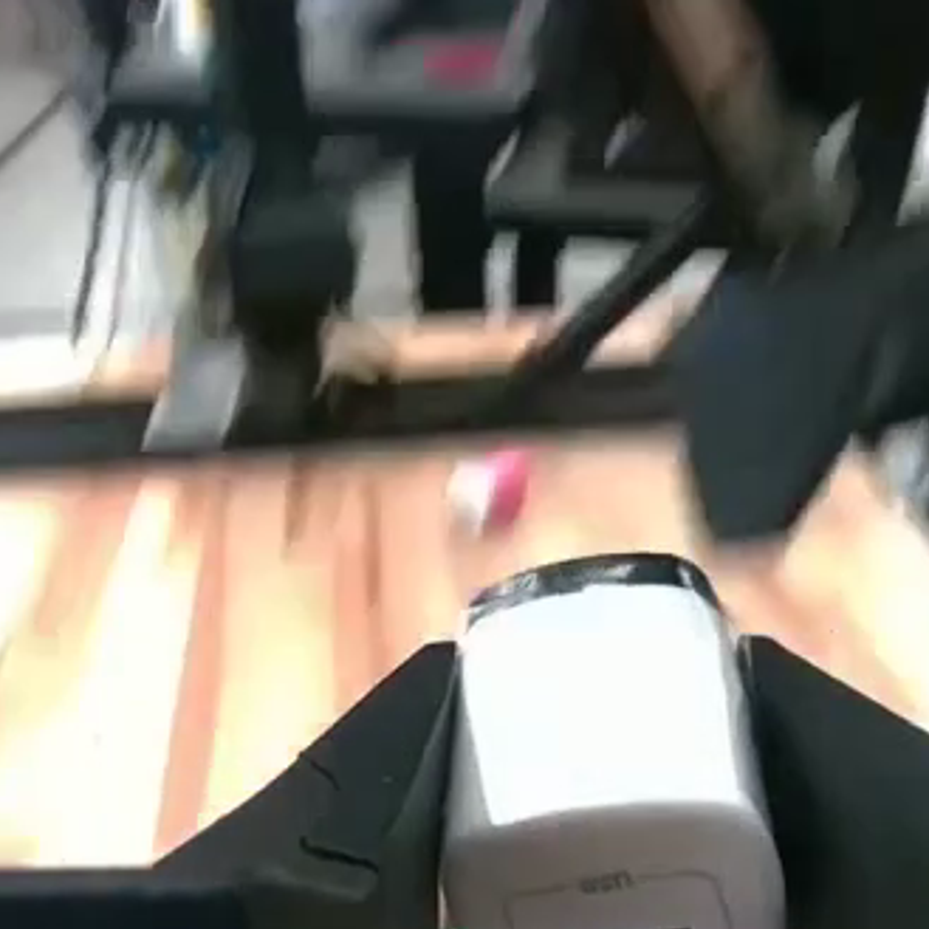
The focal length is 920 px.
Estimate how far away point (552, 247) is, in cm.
83.8
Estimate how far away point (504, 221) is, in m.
0.831
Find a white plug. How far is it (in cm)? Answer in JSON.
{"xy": [611, 851], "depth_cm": 7.5}
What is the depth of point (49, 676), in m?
0.423
